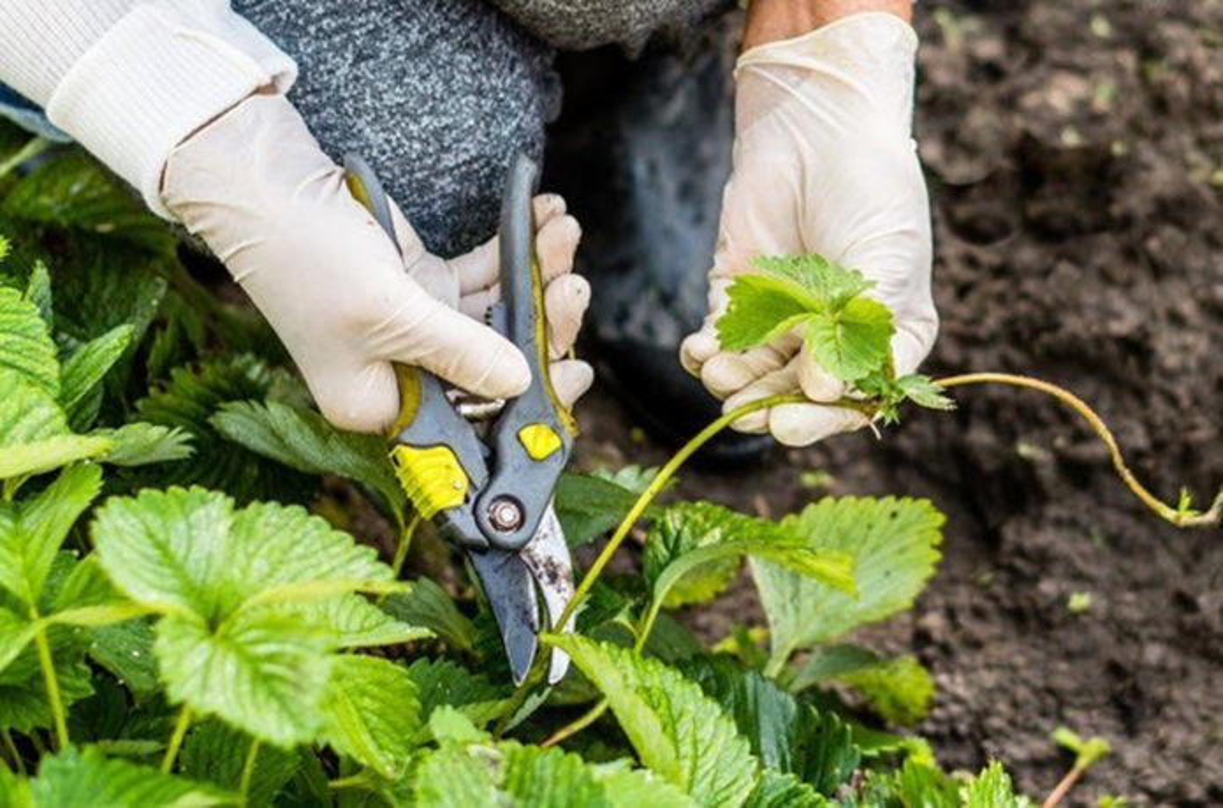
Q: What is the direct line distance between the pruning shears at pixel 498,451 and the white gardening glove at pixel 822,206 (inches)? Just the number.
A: 7.3
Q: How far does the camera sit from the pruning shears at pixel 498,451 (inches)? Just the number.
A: 34.5
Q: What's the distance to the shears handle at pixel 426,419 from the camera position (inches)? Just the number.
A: 34.4
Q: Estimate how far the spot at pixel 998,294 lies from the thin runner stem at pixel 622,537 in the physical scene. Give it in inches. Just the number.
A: 16.8
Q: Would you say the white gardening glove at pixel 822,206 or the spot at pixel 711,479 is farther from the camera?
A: spot at pixel 711,479
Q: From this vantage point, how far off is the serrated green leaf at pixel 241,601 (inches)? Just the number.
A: 27.2
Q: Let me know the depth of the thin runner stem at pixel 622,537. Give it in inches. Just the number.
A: 33.7
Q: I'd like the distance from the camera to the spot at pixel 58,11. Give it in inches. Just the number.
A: 33.7
